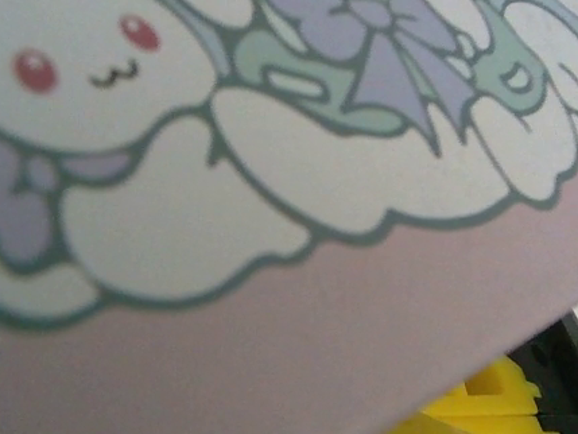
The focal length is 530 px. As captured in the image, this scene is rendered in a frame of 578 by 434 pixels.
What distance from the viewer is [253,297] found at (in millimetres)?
48

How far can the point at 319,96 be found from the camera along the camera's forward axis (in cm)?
5.8

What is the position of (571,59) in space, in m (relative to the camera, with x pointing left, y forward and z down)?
(-0.041, 0.079, -0.023)

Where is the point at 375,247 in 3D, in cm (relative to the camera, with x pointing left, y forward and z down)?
(-0.9, 5.5, 0.3)

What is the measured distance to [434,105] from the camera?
0.211ft

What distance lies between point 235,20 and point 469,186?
0.03m

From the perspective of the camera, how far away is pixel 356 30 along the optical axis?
62 millimetres

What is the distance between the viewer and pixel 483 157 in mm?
65

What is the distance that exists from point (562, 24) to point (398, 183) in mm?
44

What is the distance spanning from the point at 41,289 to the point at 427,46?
5.2cm

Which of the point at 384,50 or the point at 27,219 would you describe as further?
the point at 384,50

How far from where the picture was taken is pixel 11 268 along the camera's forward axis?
0.04 m

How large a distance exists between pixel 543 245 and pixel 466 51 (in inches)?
1.04

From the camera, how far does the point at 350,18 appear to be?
62 millimetres

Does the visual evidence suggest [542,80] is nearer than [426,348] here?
No

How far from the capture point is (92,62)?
0.159 feet

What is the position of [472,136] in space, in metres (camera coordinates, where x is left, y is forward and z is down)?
(-0.022, 0.065, -0.010)

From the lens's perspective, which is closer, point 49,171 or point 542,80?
point 49,171

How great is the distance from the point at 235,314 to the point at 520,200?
3.9cm

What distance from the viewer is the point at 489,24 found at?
0.07 m
